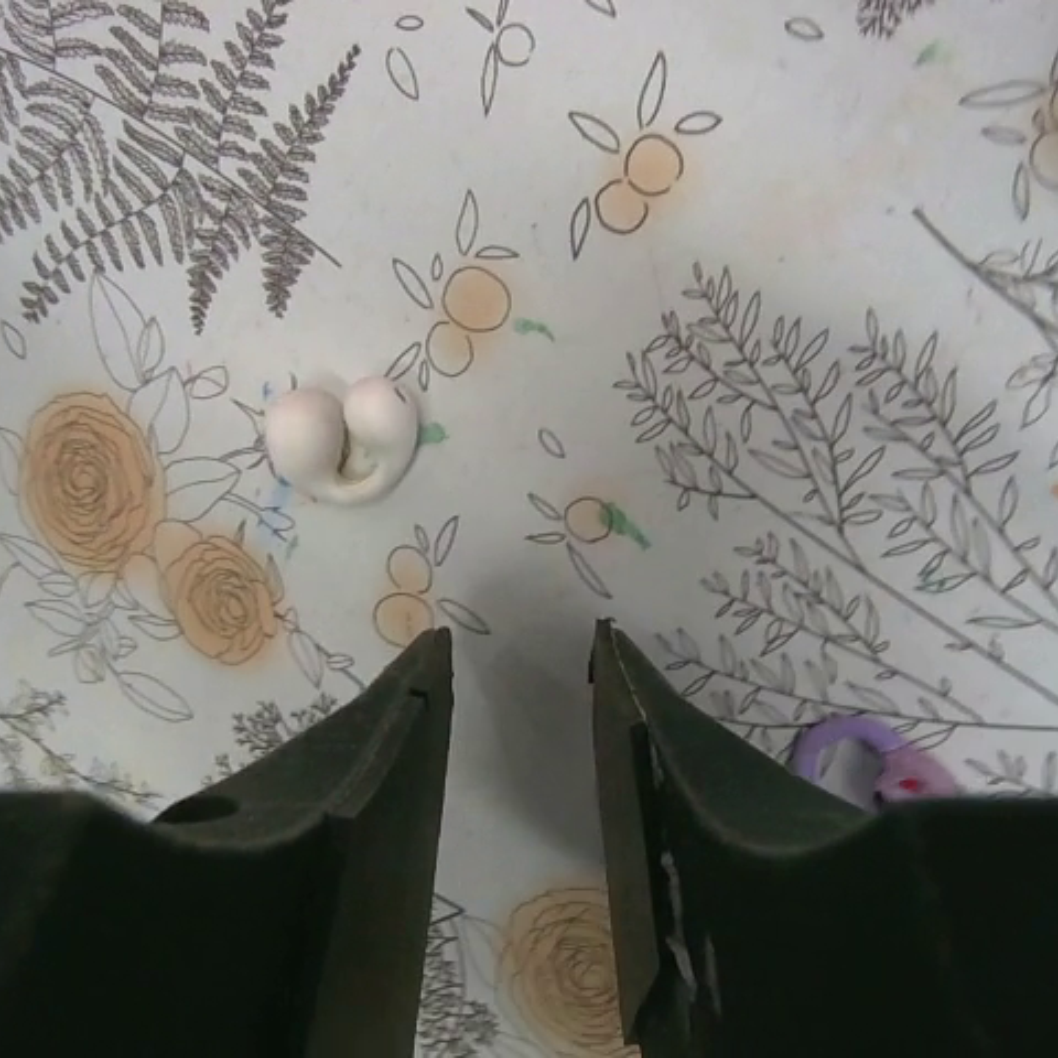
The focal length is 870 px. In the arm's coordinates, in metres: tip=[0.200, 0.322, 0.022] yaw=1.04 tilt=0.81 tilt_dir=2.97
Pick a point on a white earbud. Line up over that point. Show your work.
White earbud: pixel (344, 450)
Spot straight below the gripper: (538, 638)
Offset right in the image ≈ -0.039 m
Offset up in the image ≈ 0.033 m
Image right, in the arm's axes = (cos(yaw), sin(yaw)) = (cos(1.04), sin(1.04)) = (0.506, 0.862)
Image up, in the arm's axes = (-sin(yaw), cos(yaw)) = (-0.862, 0.506)
Move = offset right · image right + offset up · image up = -0.039 · (0.506, 0.862) + 0.033 · (-0.862, 0.506) = (-0.048, -0.017) m
Goal = tip + move = (0.200, 0.322) + (-0.048, -0.017) = (0.152, 0.305) m
Distance to move = √((-0.048)² + (-0.017)²) = 0.051 m
Lined up before the move (within 0.02 m)? 0.051 ≥ 0.02, so no
